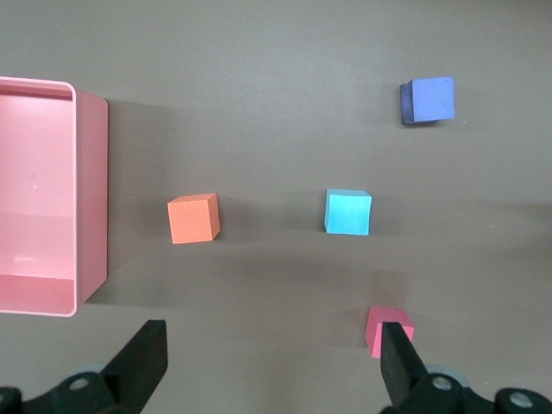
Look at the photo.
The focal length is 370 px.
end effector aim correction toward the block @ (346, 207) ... Right 8.0 cm, up 0.9 cm.
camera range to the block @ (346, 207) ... 53.0 cm.
